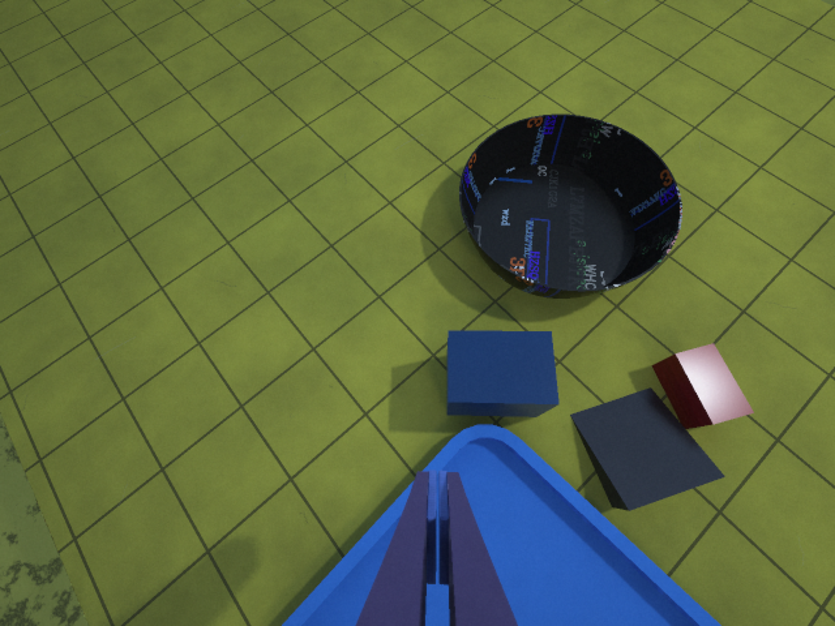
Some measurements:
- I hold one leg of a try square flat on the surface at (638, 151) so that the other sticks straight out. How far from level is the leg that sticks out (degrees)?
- ~13°
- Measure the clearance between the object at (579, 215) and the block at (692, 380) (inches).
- ~1.9 inches
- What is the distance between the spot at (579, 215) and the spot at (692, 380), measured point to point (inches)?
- ~5.4 inches
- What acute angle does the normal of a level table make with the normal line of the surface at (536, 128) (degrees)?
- ~76°
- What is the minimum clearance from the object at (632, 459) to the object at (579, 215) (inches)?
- ~2.6 inches
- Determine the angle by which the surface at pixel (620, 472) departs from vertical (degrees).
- ~68°
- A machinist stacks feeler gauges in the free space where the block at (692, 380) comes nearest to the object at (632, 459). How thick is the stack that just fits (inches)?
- ~0.2 inches
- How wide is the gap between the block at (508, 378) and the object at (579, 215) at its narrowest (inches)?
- ~1.3 inches
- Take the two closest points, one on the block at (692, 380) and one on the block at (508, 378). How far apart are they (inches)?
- ~3.0 inches
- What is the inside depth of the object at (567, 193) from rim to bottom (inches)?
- ~1.4 inches
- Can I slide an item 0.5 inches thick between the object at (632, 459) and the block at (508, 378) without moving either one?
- yes
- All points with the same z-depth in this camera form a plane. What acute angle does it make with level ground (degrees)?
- ~22°
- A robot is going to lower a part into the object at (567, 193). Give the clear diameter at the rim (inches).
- ~5.6 inches
